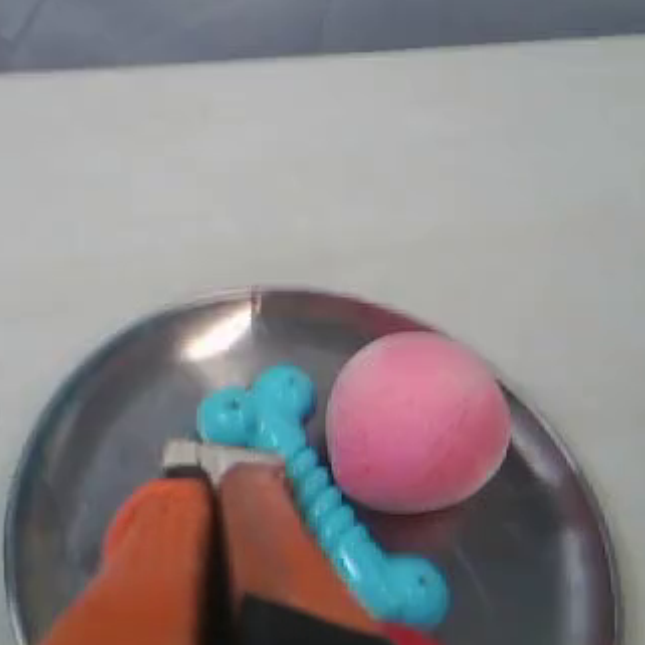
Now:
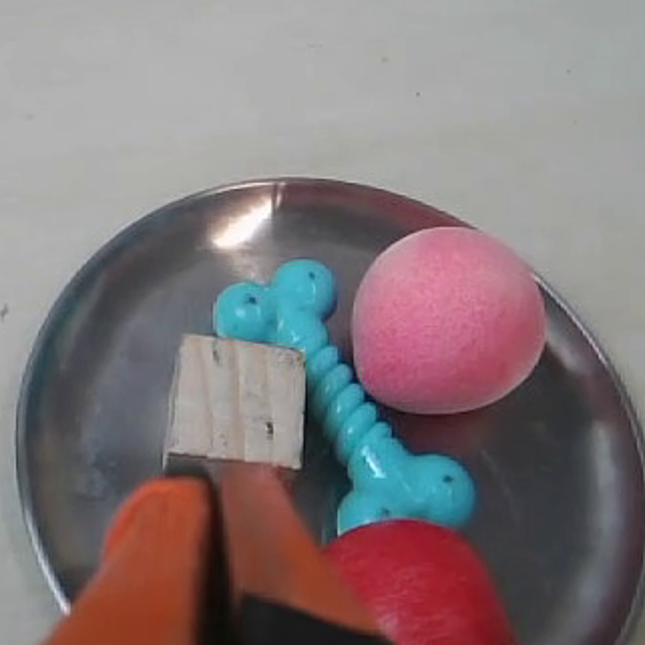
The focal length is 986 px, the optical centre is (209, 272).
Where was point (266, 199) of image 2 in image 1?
[246, 307]
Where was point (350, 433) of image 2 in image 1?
[328, 535]
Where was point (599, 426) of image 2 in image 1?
[568, 527]
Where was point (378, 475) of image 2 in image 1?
[355, 577]
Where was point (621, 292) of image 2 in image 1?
[587, 395]
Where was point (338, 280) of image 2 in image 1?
[316, 384]
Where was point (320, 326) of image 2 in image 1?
[299, 430]
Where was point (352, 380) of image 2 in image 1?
[330, 483]
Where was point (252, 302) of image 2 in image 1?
[234, 407]
